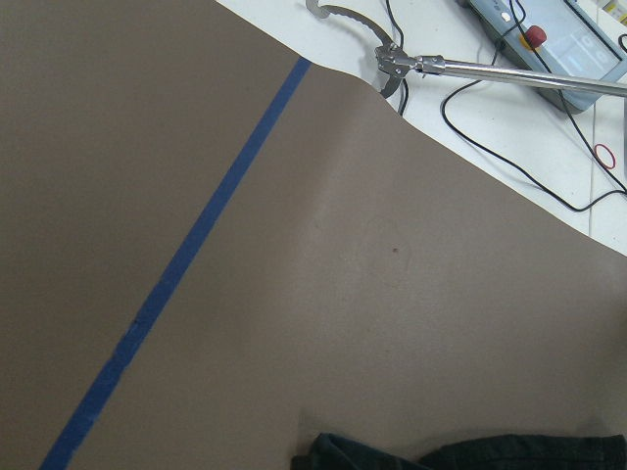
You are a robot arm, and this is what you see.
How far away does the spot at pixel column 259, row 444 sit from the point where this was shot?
23.4 centimeters
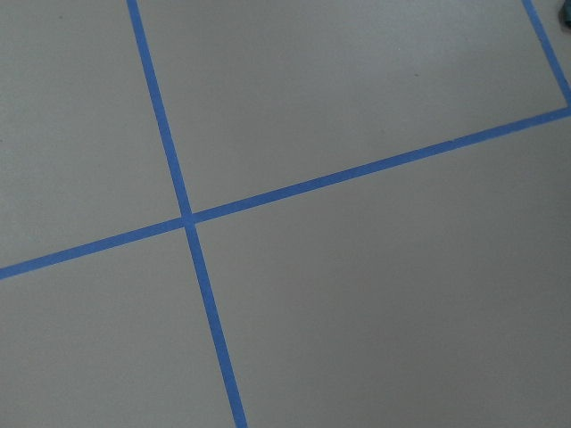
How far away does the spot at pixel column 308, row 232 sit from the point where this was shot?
39.0 centimeters
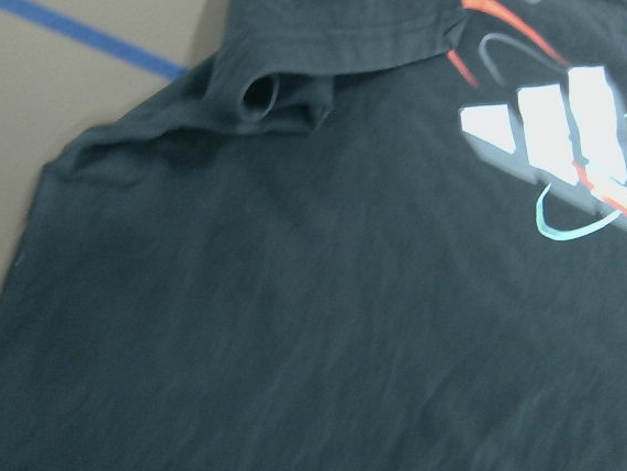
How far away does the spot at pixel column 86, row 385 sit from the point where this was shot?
21.6 centimeters
